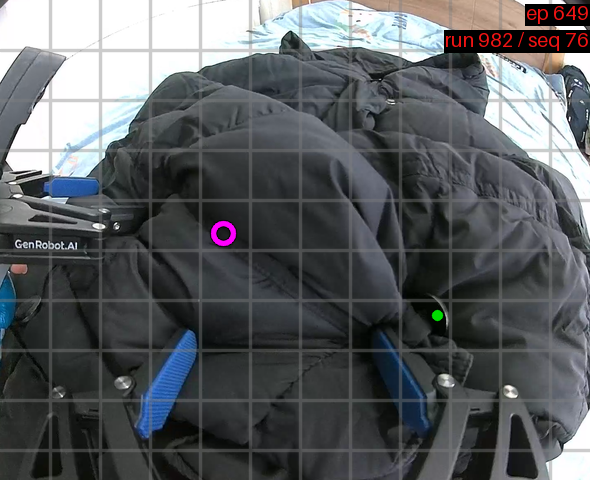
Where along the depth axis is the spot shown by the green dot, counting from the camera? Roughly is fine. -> 11 cm
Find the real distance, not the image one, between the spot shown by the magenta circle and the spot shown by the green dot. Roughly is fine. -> 11 cm
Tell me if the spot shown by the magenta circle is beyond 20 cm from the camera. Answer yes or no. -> no
